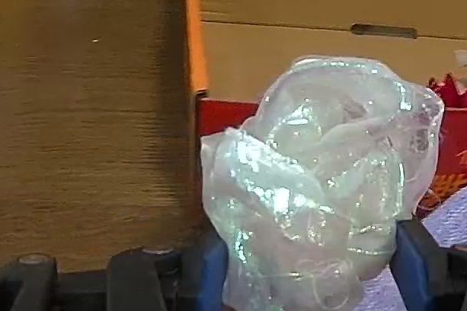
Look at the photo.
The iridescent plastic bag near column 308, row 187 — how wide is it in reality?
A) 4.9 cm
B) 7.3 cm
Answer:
A
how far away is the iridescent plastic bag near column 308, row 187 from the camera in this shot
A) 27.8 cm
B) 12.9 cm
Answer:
B
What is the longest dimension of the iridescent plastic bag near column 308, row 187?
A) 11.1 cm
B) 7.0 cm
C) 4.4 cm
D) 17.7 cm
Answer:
B
